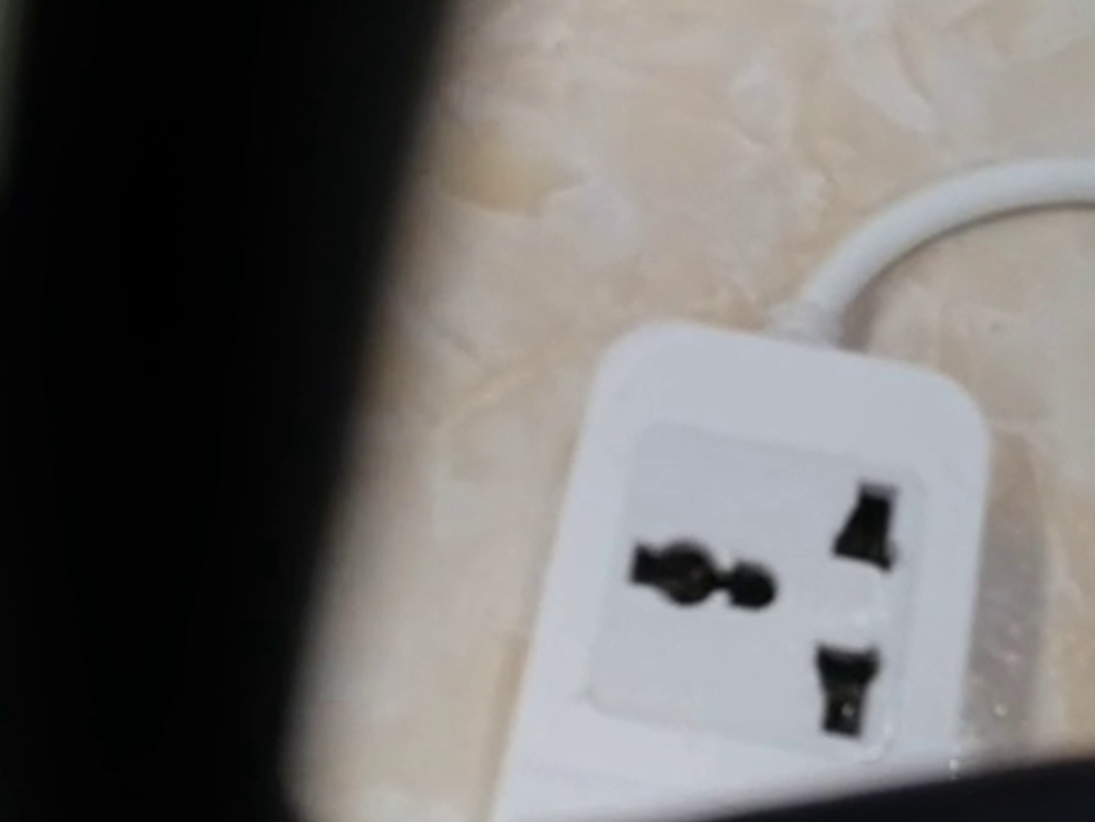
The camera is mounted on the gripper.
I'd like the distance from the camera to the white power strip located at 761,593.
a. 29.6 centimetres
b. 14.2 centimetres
b
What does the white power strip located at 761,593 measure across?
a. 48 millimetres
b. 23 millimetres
a
